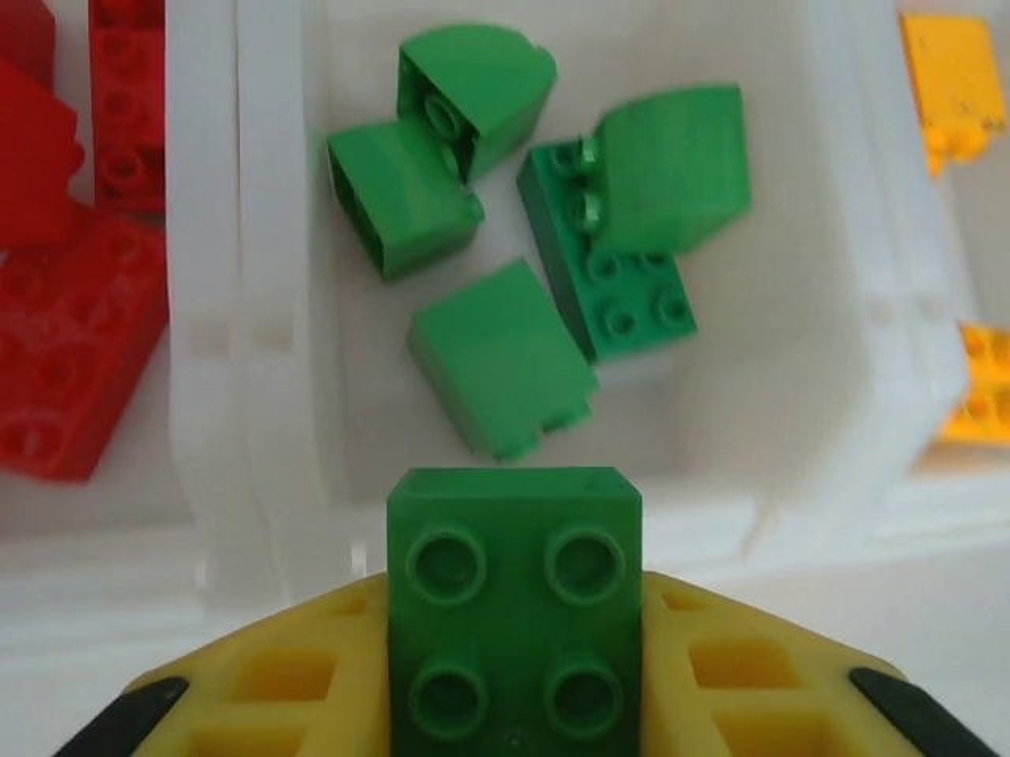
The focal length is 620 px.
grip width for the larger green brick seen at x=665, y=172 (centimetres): 4.2
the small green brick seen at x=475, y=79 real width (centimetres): 4.0
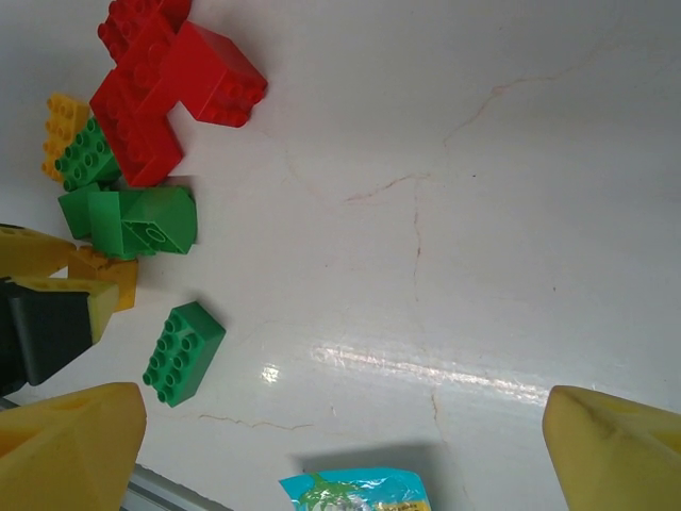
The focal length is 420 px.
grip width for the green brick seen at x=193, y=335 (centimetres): 3.6
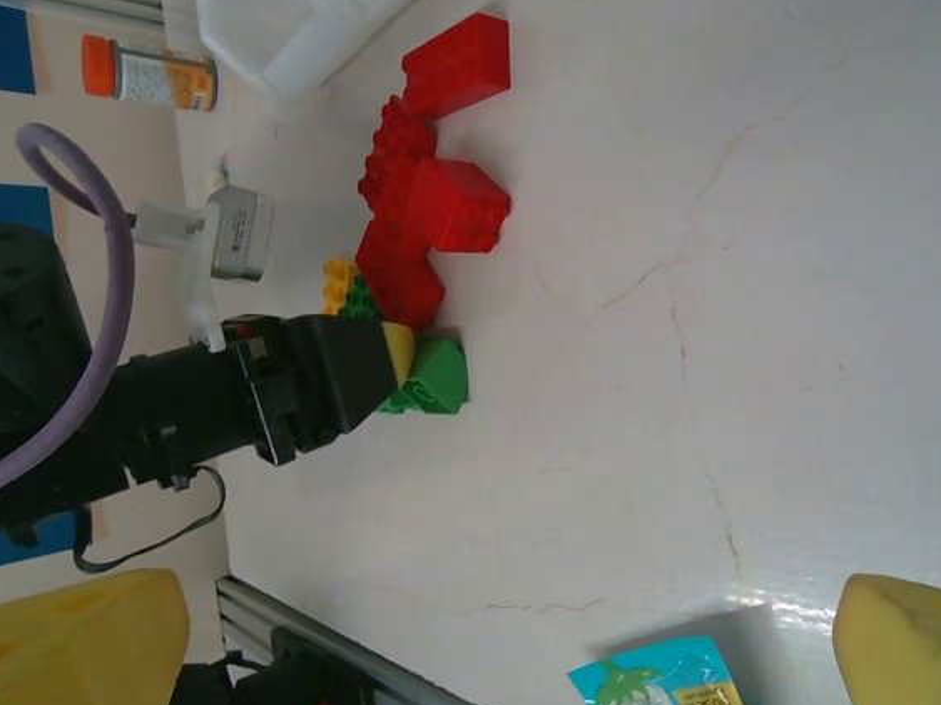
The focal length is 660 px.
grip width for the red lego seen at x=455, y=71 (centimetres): 3.5
